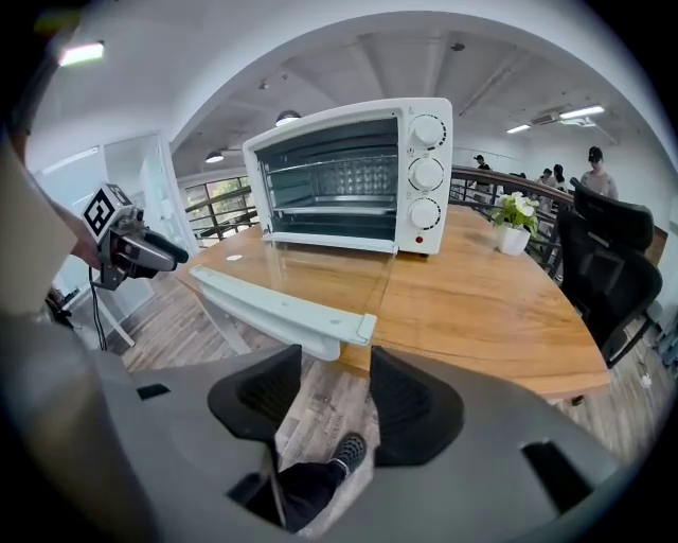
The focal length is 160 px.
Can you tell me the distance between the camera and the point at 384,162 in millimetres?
420

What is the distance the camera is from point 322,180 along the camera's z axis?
0.52 m

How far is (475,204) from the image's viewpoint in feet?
2.93

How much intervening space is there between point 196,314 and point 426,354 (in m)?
1.92

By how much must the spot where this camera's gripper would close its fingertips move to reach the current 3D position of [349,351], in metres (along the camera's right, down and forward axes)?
(0.017, 0.033, 0.048)

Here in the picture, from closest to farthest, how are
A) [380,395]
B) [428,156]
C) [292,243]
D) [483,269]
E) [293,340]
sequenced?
[380,395], [293,340], [428,156], [483,269], [292,243]

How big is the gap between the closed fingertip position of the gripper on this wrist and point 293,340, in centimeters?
6.8

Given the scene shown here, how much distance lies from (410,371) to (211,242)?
381.6 centimetres

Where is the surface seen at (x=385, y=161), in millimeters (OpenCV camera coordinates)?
(136, -321, 418)

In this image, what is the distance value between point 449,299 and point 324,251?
261 mm

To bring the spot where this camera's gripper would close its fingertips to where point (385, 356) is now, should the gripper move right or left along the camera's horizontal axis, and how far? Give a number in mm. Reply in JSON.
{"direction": "right", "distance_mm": 32}

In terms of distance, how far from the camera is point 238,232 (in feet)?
2.00

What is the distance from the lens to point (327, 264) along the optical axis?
0.31m

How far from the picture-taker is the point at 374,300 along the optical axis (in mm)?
216

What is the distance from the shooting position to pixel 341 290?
0.24m

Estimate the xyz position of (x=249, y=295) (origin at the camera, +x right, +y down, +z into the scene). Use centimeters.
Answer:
(-10.3, 3.0, 16.9)

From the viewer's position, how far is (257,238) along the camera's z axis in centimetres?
50.0

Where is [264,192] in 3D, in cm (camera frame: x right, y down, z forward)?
(-19.2, -19.5, 36.4)

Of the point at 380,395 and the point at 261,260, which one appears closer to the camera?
the point at 380,395

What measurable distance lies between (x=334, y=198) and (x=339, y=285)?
0.38 meters

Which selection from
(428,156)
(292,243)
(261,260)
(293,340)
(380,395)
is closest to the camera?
(380,395)

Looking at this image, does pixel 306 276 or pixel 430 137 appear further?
pixel 306 276

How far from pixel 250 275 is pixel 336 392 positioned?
78.0 cm

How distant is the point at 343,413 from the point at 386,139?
40.76 inches

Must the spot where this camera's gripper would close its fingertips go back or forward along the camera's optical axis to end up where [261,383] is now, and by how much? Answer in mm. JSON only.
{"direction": "back", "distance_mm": 50}

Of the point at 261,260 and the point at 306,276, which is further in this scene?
the point at 261,260

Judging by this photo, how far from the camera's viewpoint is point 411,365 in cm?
6.8
